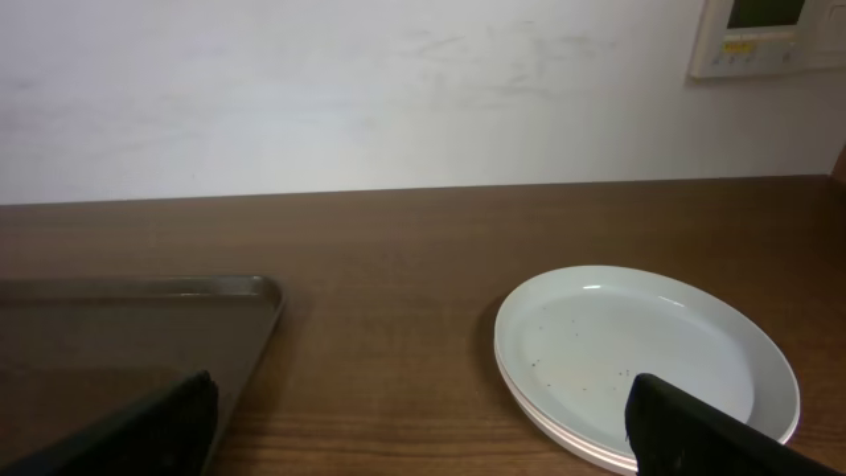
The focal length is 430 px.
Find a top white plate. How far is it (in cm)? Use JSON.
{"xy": [600, 324], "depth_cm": 34.2}
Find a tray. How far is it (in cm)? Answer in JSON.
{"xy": [103, 337], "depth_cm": 36.7}
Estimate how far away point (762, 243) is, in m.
0.457
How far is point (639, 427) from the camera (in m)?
0.090
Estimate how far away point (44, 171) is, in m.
0.633
